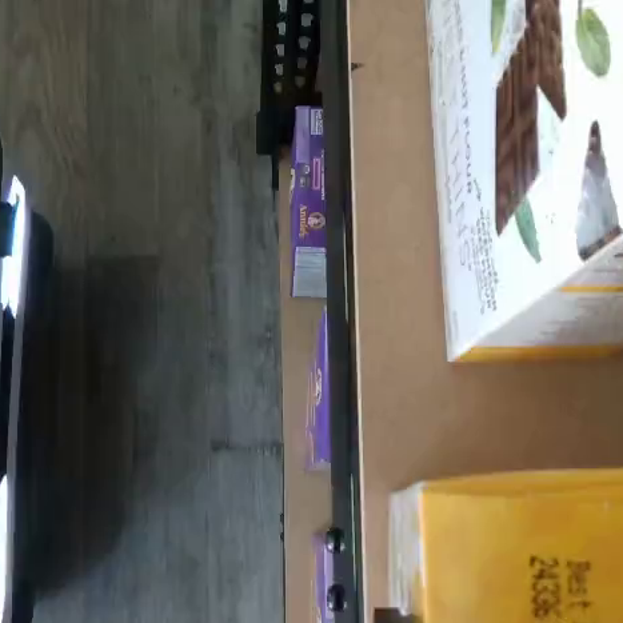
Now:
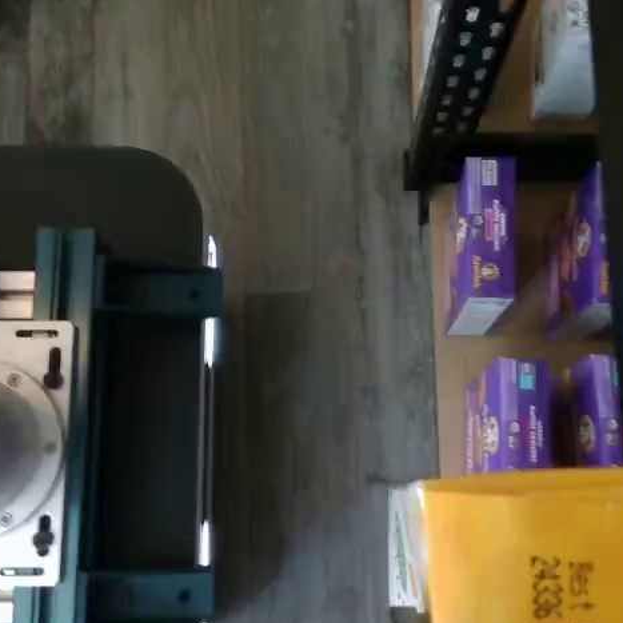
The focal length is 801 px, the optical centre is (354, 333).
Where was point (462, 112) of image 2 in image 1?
[297, 65]
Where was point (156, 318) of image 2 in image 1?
out of view
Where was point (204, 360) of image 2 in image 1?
[0, 303]
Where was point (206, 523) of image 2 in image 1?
[3, 477]
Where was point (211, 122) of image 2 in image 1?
[54, 78]
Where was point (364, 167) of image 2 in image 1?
[216, 130]
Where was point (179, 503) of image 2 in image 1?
out of view
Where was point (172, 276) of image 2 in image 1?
out of view
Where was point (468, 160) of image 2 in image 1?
[298, 109]
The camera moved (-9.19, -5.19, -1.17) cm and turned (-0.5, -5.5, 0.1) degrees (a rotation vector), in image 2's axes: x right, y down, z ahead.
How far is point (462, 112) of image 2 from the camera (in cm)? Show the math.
Same point in image 1: (297, 65)
Lens distortion: small
Corrected for the turn = (297, 65) rotated by (0.5, 5.5, -0.1) degrees = (373, 58)
Disparity in x = 373 - 462 = -89 px
Pixels from centre = 373 - 354 = 19 px
Depth = (focal length * move right - pixels from centre * move ahead) / disparity = (801 * (-9.19) - 19 * (-1.17)) / (-89) = (-7361.19 - (-22.23)) / (-89) = -7338.96 / (-89) = 82.5 cm
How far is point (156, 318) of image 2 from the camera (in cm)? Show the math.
Same point in image 1: out of view, so can't triangulate
Depth by eye ~ 65.5 cm
